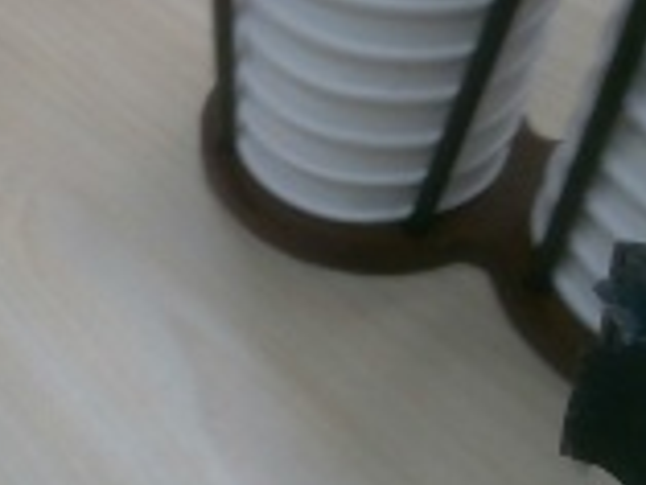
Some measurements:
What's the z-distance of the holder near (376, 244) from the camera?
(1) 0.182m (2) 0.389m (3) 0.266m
3
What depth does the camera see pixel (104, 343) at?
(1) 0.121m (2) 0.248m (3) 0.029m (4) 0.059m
2
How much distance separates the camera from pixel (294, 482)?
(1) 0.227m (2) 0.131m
1
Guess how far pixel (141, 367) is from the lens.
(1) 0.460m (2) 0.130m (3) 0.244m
3
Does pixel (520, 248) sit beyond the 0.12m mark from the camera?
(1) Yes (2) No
1
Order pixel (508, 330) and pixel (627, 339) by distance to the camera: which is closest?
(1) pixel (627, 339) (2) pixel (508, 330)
1
